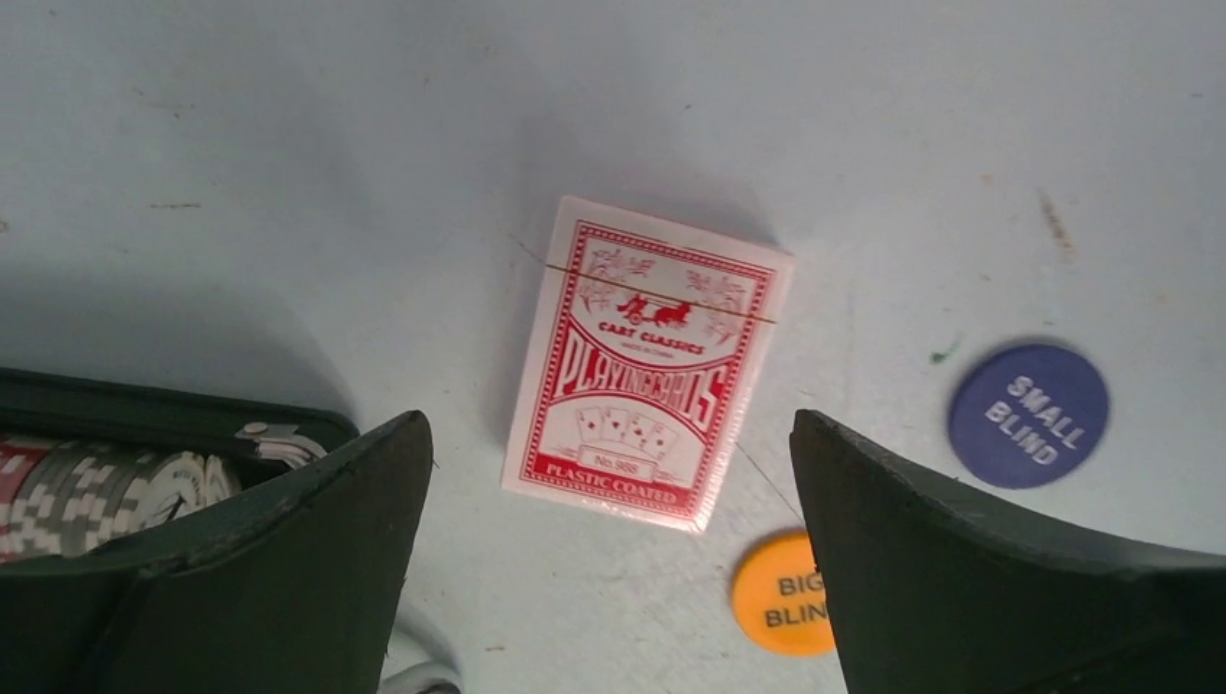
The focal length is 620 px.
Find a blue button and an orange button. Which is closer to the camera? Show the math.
Blue button: pixel (1032, 404), depth ~ 19.2 cm
Orange button: pixel (777, 586), depth ~ 21.3 cm
Compare the depths: 19.2 < 21.3
Closer: blue button
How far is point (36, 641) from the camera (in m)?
0.05
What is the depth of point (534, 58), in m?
0.17
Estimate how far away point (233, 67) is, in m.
0.17
